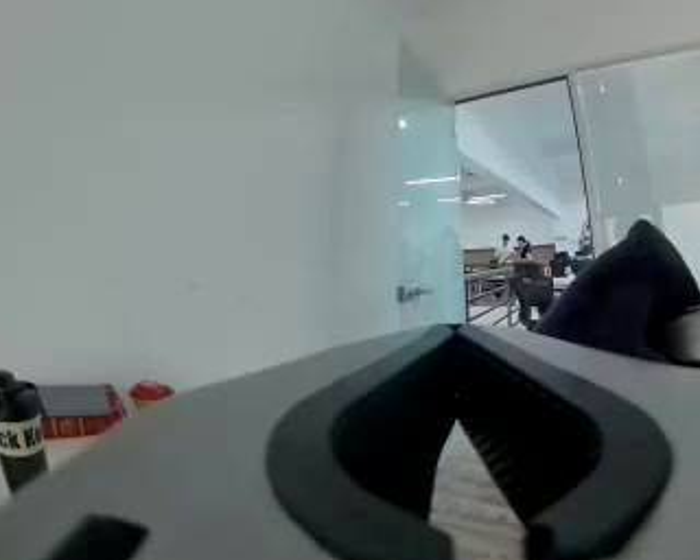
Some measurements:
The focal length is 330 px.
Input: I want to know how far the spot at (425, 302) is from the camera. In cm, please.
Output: 192.4 cm
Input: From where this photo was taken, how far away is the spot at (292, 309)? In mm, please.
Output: 1298 mm
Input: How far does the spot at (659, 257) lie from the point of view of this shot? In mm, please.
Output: 111 mm
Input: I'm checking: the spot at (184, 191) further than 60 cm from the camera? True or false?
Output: True
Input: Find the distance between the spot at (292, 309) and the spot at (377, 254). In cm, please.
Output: 50.8 cm
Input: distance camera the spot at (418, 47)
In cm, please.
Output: 173.1 cm
